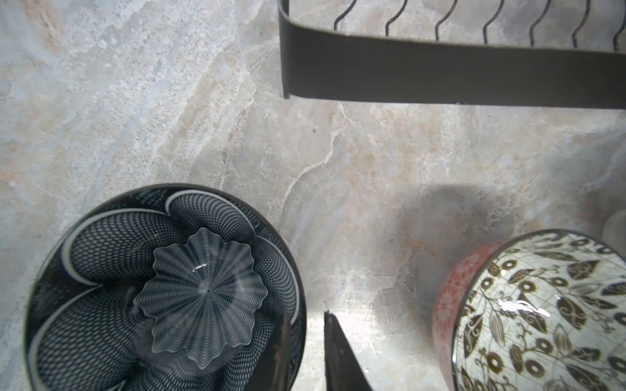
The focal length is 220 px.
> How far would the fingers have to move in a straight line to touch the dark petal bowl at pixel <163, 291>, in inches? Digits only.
3.7
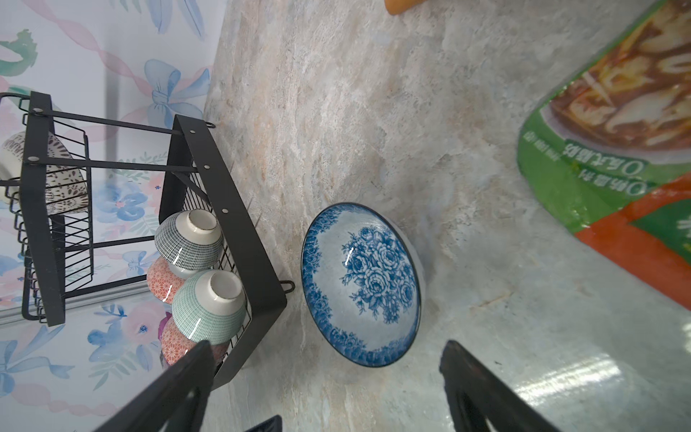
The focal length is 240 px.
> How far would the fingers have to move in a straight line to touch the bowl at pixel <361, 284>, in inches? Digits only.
5.8
